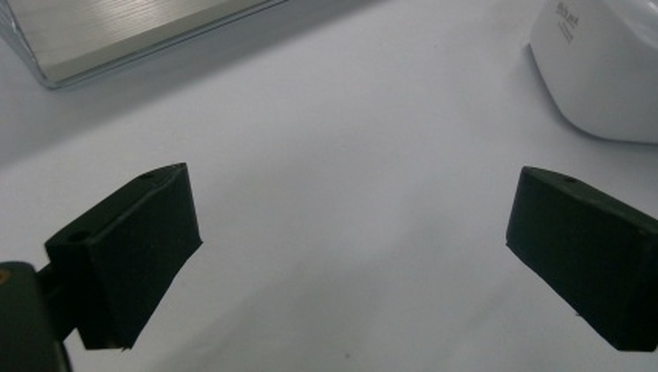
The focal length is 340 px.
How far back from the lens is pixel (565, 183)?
Roughly 8.2 centimeters
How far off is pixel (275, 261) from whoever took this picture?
Roughly 13.8 centimeters
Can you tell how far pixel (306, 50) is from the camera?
Roughly 22.0 centimeters
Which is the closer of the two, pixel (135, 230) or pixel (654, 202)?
Pixel (135, 230)
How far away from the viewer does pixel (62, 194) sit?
Roughly 15.6 centimeters
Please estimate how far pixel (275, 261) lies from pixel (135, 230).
Roughly 7.5 centimeters
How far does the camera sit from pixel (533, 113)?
Roughly 18.7 centimeters
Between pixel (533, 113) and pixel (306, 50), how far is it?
Roughly 14.1 centimeters
